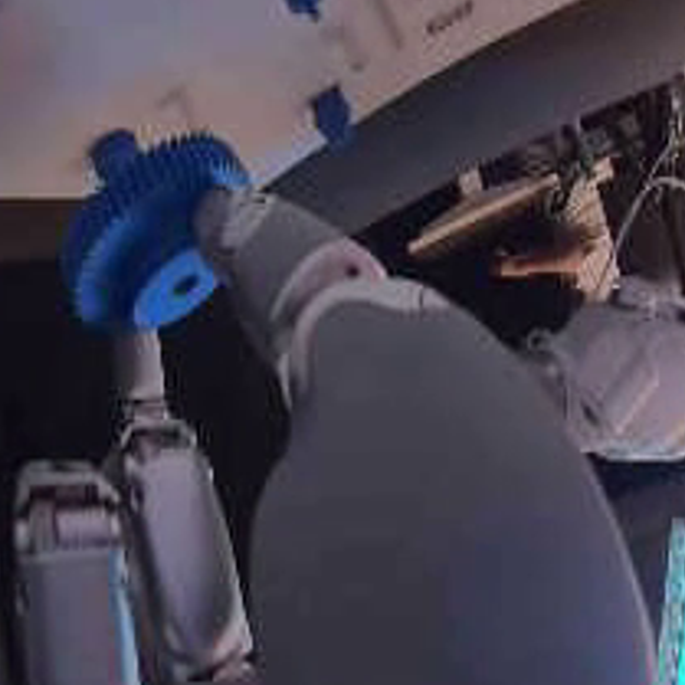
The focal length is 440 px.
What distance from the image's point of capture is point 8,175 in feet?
0.483

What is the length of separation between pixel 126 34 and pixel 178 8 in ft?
0.062

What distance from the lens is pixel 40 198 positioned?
0.184 meters

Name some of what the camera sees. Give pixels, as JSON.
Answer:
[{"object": "gear", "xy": [158, 237]}]

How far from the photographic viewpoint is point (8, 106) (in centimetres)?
11.7

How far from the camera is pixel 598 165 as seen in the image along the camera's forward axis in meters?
1.192

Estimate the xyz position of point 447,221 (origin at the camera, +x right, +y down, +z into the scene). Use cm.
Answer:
(39.3, -36.2, 163.2)

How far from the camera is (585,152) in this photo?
1194mm

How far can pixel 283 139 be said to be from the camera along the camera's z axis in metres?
0.273

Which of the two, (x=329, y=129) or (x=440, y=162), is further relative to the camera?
(x=440, y=162)

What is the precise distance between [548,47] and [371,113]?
0.143 metres

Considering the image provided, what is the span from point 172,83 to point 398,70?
0.141 metres

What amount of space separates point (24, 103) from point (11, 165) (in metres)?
0.035

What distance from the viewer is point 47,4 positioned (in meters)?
0.095

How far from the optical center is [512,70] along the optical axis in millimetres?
315

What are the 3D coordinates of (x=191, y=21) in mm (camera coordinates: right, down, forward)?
(-49, -94, 139)

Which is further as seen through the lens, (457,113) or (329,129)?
(457,113)
